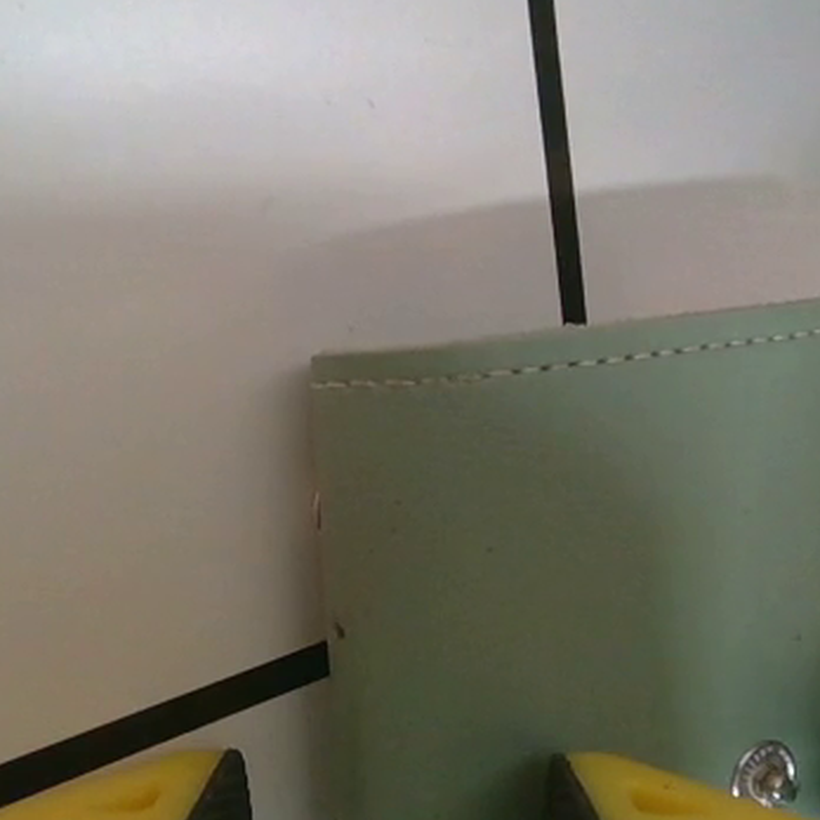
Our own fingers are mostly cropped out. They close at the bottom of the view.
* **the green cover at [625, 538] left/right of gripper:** right
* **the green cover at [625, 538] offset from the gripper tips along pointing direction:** 11 mm
